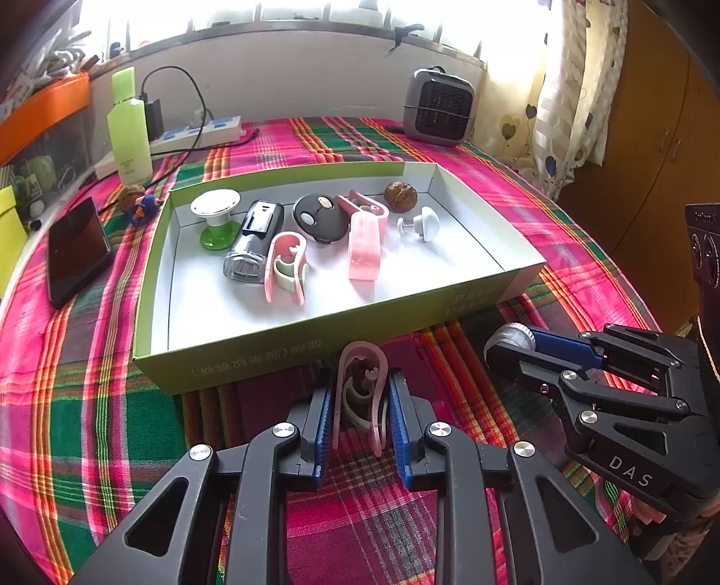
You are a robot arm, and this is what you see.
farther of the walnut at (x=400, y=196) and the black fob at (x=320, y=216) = the walnut
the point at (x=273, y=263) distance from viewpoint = 15 cm
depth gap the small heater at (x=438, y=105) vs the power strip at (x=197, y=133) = 6 cm
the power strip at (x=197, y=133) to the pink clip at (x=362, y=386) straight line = 40 cm
